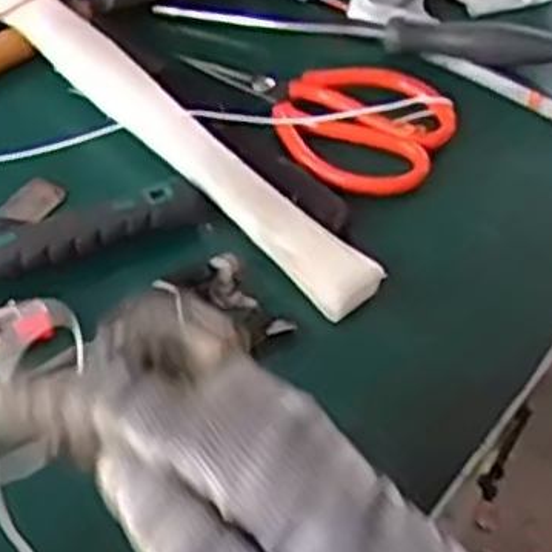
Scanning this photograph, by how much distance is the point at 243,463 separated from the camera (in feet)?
0.753

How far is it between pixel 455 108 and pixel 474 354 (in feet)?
0.486

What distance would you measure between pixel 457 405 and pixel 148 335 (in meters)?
0.285

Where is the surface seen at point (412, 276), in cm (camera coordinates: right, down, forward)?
(7.2, 0.0, 51.7)

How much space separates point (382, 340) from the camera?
52.0 cm

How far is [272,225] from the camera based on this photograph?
0.492m

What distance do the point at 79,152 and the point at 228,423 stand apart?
13.08 inches

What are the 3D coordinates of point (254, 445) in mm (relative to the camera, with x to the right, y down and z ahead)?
(-5, 41, 231)

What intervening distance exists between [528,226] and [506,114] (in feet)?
0.258

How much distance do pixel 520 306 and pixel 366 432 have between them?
104mm

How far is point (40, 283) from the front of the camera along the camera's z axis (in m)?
0.490

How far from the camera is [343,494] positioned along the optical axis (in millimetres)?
233

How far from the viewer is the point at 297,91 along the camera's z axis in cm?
56.4

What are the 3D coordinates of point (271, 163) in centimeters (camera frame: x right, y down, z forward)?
(-0.3, -6.0, 52.3)

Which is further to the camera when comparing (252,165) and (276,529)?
(252,165)

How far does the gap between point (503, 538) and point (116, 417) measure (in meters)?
1.024

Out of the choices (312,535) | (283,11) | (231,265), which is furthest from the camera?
(283,11)

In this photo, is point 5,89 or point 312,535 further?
point 5,89

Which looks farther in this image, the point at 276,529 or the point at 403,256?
the point at 403,256

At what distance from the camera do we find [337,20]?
624mm

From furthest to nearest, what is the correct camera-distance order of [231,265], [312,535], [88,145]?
[88,145]
[231,265]
[312,535]

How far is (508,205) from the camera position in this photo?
0.534 m

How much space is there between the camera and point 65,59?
55.7 cm
